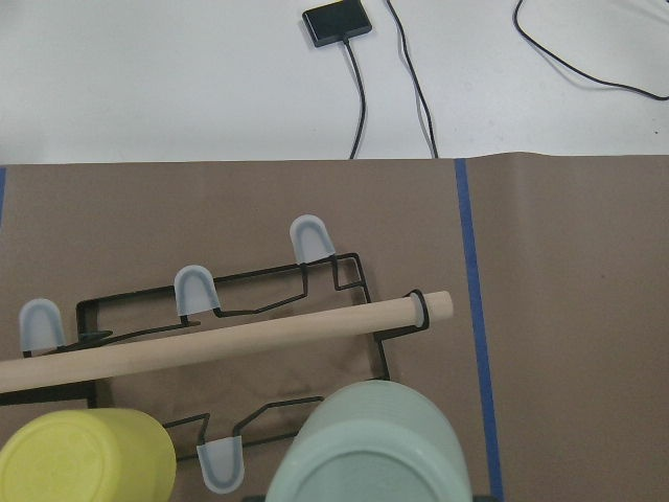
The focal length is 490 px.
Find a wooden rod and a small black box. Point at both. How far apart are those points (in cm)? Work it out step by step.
Wooden rod: pixel (210, 346), depth ≈ 22.1 cm
Small black box: pixel (337, 23), depth ≈ 57.8 cm
Difference in the image plane ≈ 32.2 cm
Depth difference = 57.8 - 22.1 = 35.7 cm
Straight-line distance = √(difference in the image plane² + depth difference²) = √(32.2² + 35.7²) = 48.1 cm
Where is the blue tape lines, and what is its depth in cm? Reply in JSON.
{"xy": [477, 315], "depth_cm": 41.7}
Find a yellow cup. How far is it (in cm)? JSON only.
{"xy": [85, 460], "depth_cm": 22.3}
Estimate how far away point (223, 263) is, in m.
0.411
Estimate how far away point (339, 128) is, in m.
0.559
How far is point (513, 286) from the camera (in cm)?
42.4
